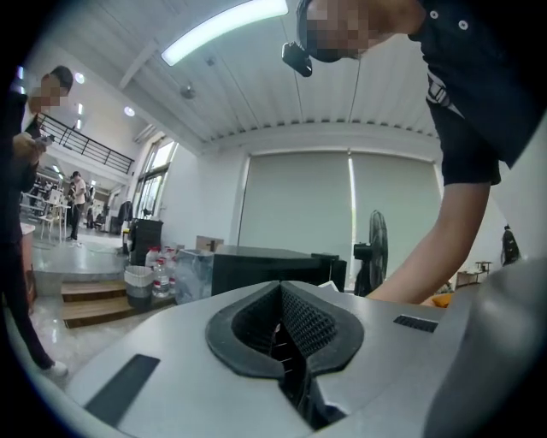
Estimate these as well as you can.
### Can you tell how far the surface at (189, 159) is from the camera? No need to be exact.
Roughly 8 feet.

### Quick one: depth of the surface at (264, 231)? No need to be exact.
The depth is 7 feet.

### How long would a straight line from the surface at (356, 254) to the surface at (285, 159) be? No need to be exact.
I'd say 6 feet.

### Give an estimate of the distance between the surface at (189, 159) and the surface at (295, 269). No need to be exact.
11 feet

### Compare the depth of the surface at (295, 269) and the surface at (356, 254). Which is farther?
The surface at (356, 254) lies farther out.

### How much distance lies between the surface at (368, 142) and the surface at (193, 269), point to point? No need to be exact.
11 feet or so.

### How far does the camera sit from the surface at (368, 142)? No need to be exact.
I'd estimate 5 feet.

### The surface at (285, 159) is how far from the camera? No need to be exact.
It's roughly 7 feet from the lens.

